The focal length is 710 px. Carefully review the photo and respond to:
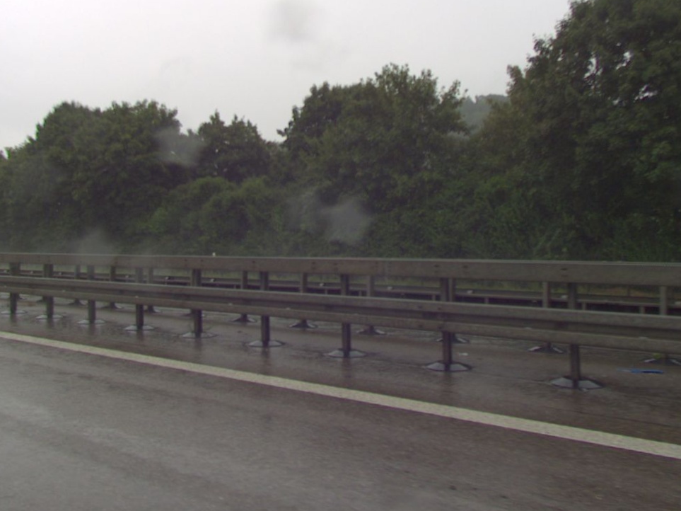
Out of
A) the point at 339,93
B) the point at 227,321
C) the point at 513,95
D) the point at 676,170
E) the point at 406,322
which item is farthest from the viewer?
the point at 339,93

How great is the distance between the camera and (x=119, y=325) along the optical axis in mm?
11403

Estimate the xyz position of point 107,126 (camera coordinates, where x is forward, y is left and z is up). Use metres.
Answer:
(48.37, 16.58, 8.87)

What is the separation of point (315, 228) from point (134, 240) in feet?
50.5

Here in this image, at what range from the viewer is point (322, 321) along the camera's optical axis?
8.21 m

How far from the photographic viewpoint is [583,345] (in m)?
6.48

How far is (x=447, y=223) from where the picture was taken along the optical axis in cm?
3292

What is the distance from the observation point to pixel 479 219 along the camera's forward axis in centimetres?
3182

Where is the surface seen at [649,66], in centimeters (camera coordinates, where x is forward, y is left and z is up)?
(2617, -1103, 663)

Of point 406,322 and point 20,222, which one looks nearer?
point 406,322

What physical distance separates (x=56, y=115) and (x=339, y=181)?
31.1 meters

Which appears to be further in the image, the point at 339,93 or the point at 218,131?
the point at 218,131

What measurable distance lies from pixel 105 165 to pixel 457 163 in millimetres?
24563

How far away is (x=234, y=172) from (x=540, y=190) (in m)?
25.1

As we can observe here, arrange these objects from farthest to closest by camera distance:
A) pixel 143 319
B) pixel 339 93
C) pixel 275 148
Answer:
pixel 275 148 > pixel 339 93 > pixel 143 319

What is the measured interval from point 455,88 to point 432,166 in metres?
4.23

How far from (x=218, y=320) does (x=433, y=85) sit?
94.3 feet

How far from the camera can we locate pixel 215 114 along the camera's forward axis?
53406mm

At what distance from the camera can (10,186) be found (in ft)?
183

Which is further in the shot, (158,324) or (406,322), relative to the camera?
(158,324)

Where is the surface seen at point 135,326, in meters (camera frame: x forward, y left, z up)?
(10.81, 3.21, -1.08)

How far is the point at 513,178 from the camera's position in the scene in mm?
38979

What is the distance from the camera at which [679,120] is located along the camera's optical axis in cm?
2657
